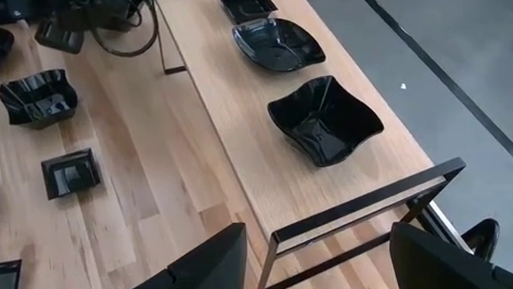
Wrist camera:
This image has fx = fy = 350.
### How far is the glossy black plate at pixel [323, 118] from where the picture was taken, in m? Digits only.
0.364

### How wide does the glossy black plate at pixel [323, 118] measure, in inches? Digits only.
3.3

